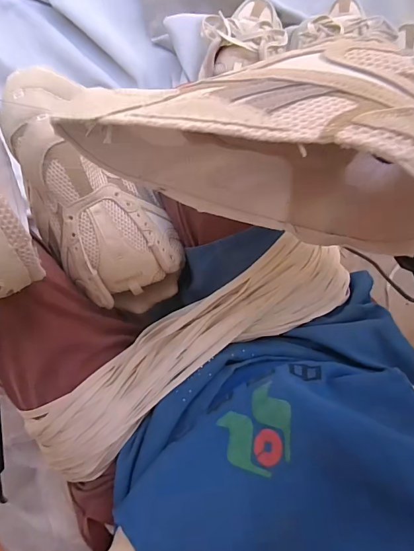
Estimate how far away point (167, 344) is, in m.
0.361
